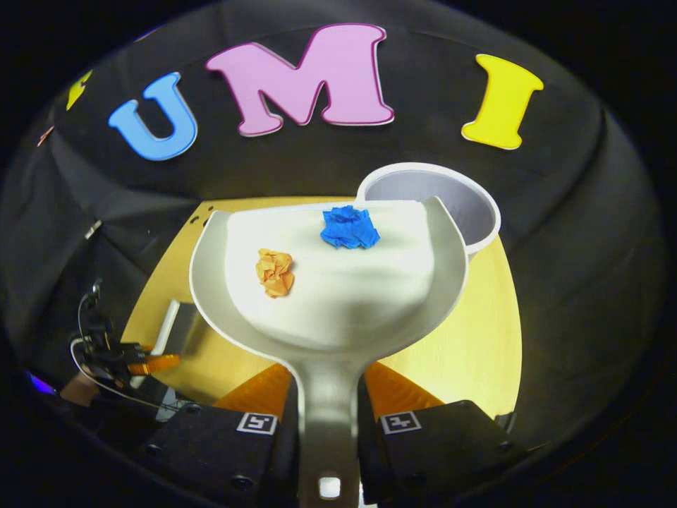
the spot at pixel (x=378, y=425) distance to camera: 6.1 cm
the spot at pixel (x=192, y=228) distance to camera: 55.8 cm
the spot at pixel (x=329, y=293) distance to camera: 16.9 cm
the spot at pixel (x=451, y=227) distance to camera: 16.0 cm
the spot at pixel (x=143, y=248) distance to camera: 66.2 cm
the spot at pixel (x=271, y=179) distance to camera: 56.8 cm
